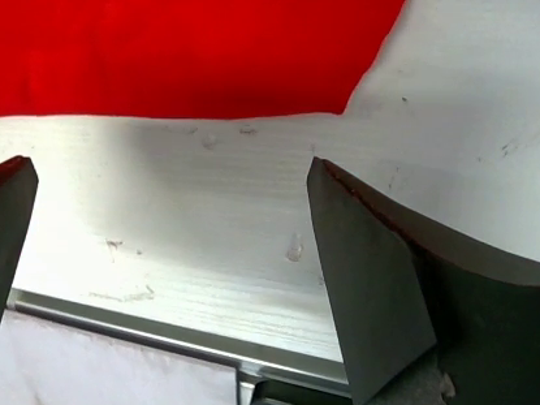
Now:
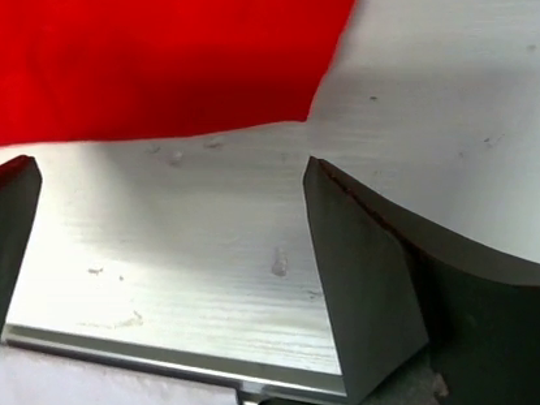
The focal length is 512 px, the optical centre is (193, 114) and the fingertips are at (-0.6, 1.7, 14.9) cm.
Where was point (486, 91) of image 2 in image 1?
[508, 104]
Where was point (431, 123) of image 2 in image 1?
[455, 127]
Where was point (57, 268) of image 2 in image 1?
[76, 239]
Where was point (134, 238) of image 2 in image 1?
[155, 215]
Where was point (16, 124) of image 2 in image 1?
[61, 95]
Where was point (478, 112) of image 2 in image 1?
[498, 122]
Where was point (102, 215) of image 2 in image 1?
[126, 191]
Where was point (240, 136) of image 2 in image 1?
[273, 124]
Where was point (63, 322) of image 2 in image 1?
[73, 291]
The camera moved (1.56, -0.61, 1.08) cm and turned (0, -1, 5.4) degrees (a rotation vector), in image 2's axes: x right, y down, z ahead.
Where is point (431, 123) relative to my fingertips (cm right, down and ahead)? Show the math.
Match in image 1: (455, 127)
Lens distortion: small
Without the rotation = (455, 127) rotated by (0, 1, -5.4) degrees = (466, 102)
Shift in x = 466 - 431 = 35 px
Pixels from centre = 466 - 193 = 273 px
Depth = (focal length · move right - pixels from centre · move ahead) / shift = (512 · 1.56 - 273 · 1.08) / 35 = (798.72 - 294.84) / 35 = 503.88 / 35 = 14.4 cm
Right of the camera = (x - centre x) · depth / focal length = (431 - 193) · 14.4 / 512 = 6.7 cm
Down from the camera = (y - centre y) · depth / focal length = (123 - 114) · 14.4 / 512 = 0.3 cm
From the fingertips = (right, down, depth) - fingertips = (6.7, 0.3, 14.4) - (-0.6, 1.7, 14.9) = (7.3, -1.4, -0.5) cm
If I closed now, would that point be between the fingertips? no
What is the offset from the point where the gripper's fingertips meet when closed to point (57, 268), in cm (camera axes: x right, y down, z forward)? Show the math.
Match in image 1: (76, 239)
Lens distortion: small
Without the rotation = (76, 239) rotated by (0, 1, -5.4) degrees = (98, 249)
Shift in x = 98 - 57 = 41 px
Pixels from centre = 98 - 193 = -95 px
Depth = (focal length · move right - pixels from centre · move ahead) / shift = (512 · 1.56 - (-95) · 1.08) / 41 = (798.72 - (-102.6)) / 41 = 901.32 / 41 = 22.0 cm
Right of the camera = (x - centre x) · depth / focal length = (57 - 193) · 22.0 / 512 = -5.8 cm
Down from the camera = (y - centre y) · depth / focal length = (268 - 114) · 22.0 / 512 = 6.6 cm
From the fingertips = (right, down, depth) - fingertips = (-5.8, 6.6, 22.0) - (-0.6, 1.7, 14.9) = (-5.2, 4.9, 7.1) cm
If I closed now, would that point be between the fingertips? no
